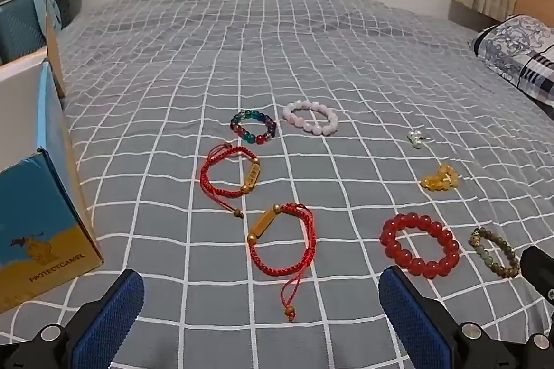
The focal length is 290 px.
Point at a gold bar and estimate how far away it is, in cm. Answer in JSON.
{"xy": [268, 216], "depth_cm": 25.3}
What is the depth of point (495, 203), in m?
0.275
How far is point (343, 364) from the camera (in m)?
0.162
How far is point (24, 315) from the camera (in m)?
0.163
